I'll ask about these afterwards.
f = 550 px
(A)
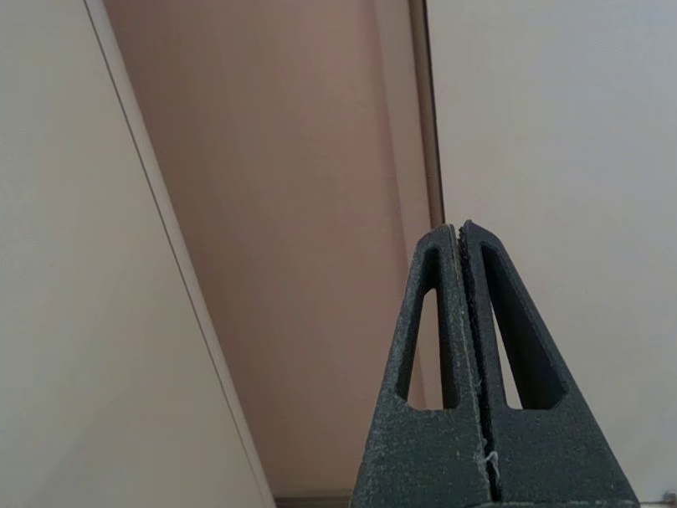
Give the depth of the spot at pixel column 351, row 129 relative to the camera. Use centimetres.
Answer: 59.9 cm.
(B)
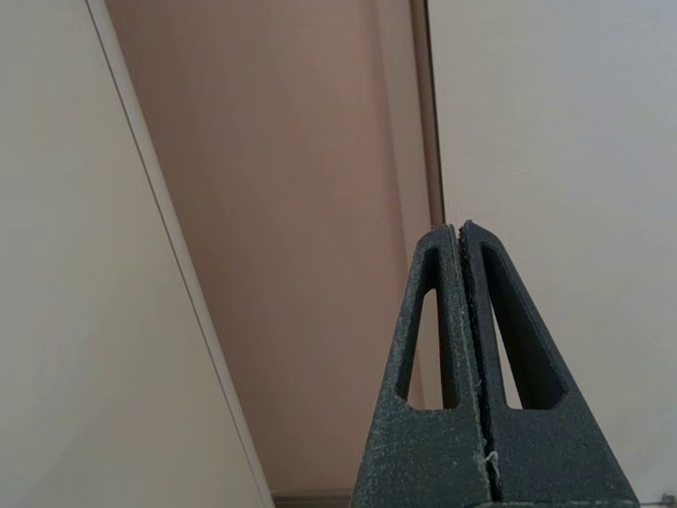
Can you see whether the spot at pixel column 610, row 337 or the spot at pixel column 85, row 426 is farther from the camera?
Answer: The spot at pixel column 610, row 337.
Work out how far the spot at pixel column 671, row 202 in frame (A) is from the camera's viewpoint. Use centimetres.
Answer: 54.9 cm.
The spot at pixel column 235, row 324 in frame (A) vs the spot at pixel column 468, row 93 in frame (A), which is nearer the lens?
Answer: The spot at pixel column 468, row 93 in frame (A).
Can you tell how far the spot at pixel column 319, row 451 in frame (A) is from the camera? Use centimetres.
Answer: 84.4 cm.
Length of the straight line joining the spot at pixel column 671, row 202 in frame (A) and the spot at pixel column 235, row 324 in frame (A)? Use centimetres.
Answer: 55.7 cm.
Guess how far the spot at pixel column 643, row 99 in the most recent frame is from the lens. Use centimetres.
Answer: 50.7 cm.
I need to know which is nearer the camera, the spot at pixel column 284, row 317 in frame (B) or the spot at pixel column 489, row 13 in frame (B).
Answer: The spot at pixel column 489, row 13 in frame (B).
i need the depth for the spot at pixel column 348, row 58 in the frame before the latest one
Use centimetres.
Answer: 56.5 cm.
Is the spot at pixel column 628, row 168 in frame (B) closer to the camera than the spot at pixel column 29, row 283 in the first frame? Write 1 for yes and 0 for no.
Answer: 0
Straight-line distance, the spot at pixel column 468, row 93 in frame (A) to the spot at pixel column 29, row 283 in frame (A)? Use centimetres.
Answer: 41.0 cm.
